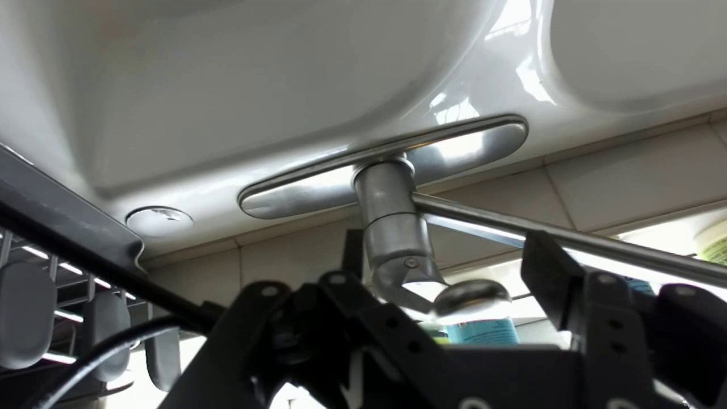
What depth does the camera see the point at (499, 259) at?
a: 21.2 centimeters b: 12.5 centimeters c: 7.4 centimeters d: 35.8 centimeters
d
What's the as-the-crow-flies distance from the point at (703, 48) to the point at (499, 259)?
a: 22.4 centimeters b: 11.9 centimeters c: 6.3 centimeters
a
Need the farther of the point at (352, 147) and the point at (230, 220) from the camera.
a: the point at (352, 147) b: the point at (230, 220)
b
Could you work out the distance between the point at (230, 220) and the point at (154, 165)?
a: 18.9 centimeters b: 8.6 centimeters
b
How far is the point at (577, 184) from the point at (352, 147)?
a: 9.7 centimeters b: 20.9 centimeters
b
